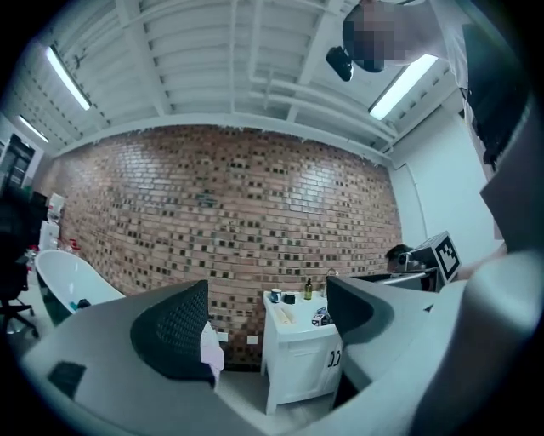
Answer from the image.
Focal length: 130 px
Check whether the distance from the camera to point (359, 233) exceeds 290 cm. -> No
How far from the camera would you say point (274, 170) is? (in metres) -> It's 1.215 m away.
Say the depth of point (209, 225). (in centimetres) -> Approximately 99.0 cm.
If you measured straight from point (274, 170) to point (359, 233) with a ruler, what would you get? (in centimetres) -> It comes to 111.6 cm.
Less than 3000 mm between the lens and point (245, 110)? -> Yes
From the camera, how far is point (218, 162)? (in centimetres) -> About 114.1 cm from the camera.
